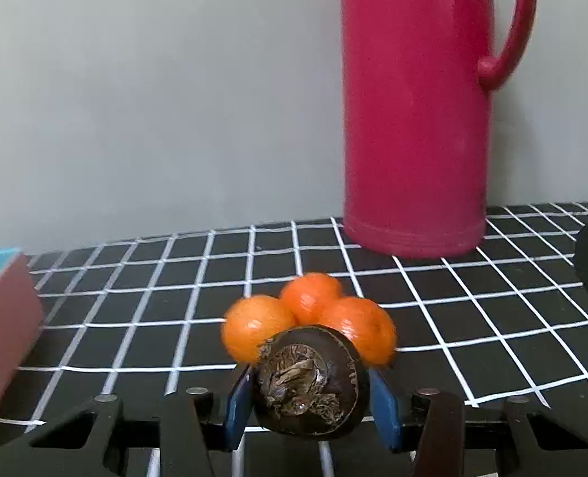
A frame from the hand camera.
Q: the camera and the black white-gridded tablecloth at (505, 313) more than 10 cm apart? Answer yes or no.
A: yes
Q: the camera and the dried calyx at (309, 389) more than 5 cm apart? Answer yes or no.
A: yes
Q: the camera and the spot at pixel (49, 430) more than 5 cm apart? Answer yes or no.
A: yes
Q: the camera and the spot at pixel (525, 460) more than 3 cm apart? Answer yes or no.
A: yes
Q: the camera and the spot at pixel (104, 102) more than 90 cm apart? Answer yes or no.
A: no
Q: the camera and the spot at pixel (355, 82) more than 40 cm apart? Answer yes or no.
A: no
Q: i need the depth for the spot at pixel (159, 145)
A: The estimated depth of the spot at pixel (159, 145) from the camera is 40.3 cm.
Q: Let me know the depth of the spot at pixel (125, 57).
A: From where the picture was taken, the spot at pixel (125, 57) is about 36.6 cm away.
